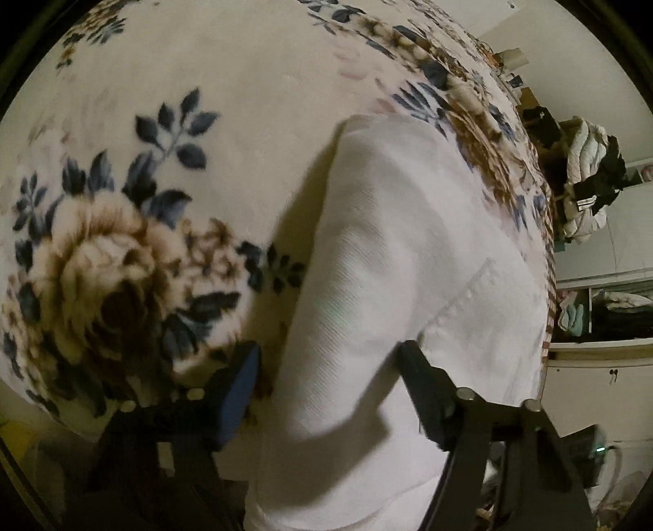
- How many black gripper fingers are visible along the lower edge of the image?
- Two gripper fingers
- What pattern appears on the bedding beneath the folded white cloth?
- Flowers with dark blue leaves
- In this picture, how far from the camera is the floral blanket @ 171,122? [mm] A rough figure will do.
- 99mm.
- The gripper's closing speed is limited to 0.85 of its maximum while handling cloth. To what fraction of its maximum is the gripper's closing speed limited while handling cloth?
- The gripper's closing speed is limited to 0.85 of its maximum.
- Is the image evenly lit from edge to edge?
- No, the lighting is uneven, with dark corners and shadows cast across the scene.
